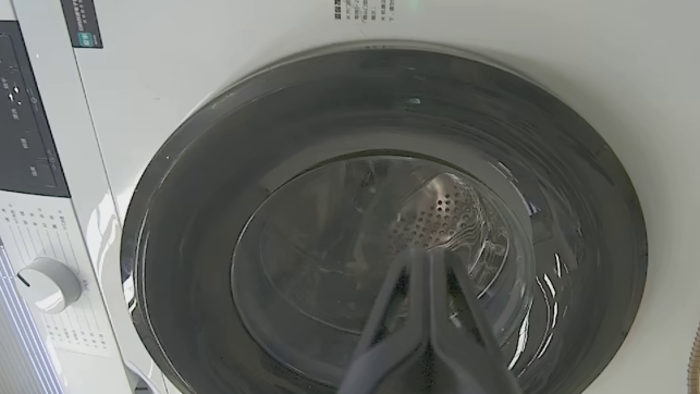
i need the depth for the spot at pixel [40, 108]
The spot at pixel [40, 108] sits 45.5 cm from the camera.
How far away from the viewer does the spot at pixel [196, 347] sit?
The spot at pixel [196, 347] appears at a camera distance of 53.3 cm.
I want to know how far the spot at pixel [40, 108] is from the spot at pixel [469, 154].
The segment joining the spot at pixel [40, 108] and the spot at pixel [469, 154] has a length of 34.7 cm.
